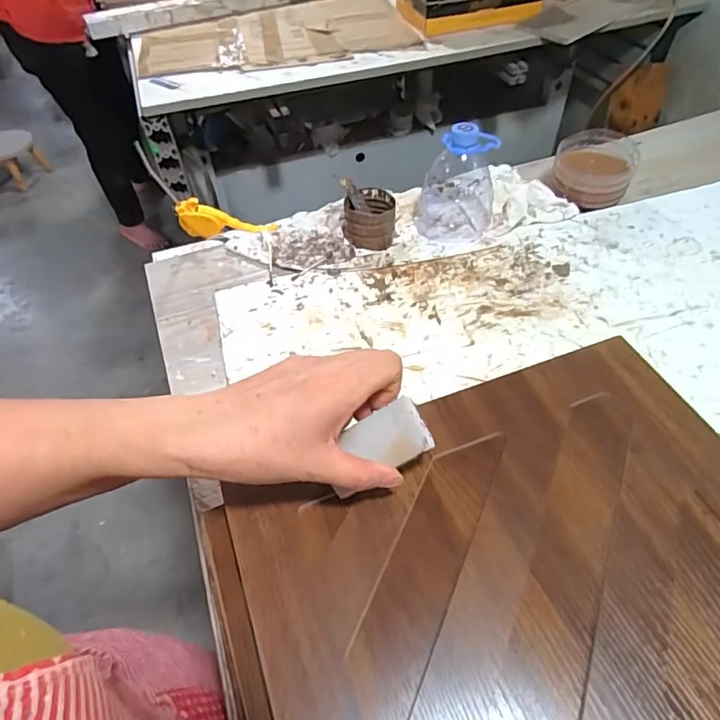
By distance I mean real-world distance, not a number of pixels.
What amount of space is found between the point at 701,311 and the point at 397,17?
1.16 meters

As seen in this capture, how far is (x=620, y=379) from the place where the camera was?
1.269 ft

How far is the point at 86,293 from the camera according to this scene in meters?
2.25

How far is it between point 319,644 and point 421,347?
0.33 m

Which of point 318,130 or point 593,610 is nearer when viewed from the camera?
point 593,610

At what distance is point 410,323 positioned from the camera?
573 millimetres

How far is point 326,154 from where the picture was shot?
5.313 feet

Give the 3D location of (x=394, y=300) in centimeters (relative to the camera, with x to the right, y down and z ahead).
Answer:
(4.0, -6.9, 59.9)

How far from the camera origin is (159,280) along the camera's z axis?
64.6cm

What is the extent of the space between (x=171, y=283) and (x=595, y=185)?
56.4cm

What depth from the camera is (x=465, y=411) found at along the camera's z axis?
37.3 centimetres

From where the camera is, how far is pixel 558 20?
1.27 meters

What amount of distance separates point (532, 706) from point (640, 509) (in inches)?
5.53

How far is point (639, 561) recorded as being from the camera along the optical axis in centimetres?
30.9

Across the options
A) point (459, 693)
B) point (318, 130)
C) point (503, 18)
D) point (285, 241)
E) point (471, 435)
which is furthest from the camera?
point (318, 130)

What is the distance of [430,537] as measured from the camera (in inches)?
12.64

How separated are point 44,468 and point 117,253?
2.29 meters

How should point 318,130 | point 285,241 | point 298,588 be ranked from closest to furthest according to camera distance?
point 298,588 < point 285,241 < point 318,130

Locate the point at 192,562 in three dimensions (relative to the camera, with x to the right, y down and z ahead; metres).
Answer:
(-0.433, 0.524, 1.326)

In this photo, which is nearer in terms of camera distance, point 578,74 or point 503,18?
point 503,18

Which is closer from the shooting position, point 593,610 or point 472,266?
point 593,610

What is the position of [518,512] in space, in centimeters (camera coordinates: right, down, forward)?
(10.2, 9.8, 33.1)

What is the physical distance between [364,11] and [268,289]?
115.7 cm
